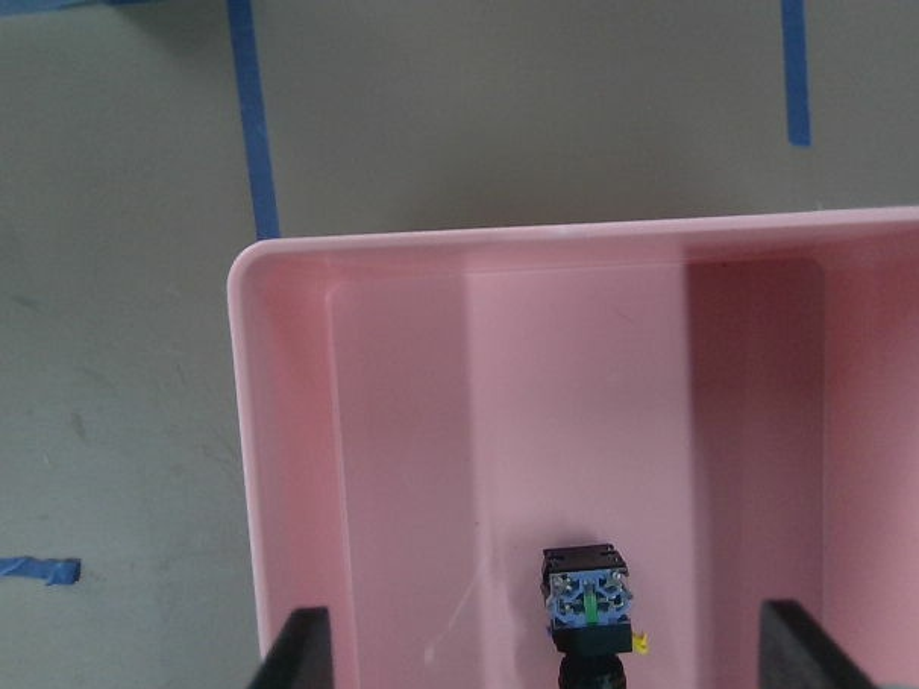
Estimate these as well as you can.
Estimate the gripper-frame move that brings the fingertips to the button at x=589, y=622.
Right: 1.1in, then down: 2.4in, then forward: 4.9in

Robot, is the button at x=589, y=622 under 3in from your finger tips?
Nope

